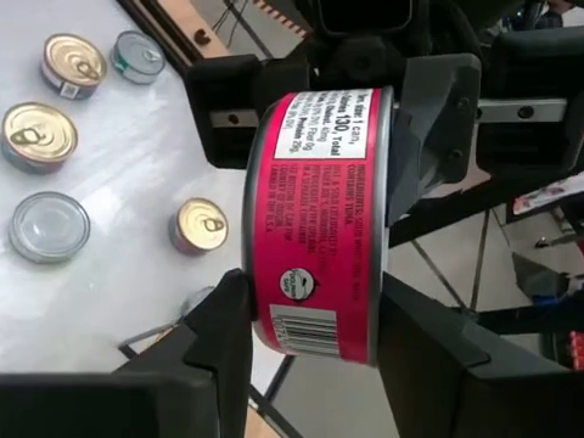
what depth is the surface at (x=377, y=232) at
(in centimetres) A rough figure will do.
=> 9 centimetres
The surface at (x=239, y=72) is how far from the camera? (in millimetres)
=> 196 millimetres
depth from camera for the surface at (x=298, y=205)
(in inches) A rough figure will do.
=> 4 inches
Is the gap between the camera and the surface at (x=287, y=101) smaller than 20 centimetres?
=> yes
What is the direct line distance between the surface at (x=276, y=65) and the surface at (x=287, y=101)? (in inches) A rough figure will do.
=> 3 inches
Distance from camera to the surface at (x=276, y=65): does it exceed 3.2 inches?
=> yes
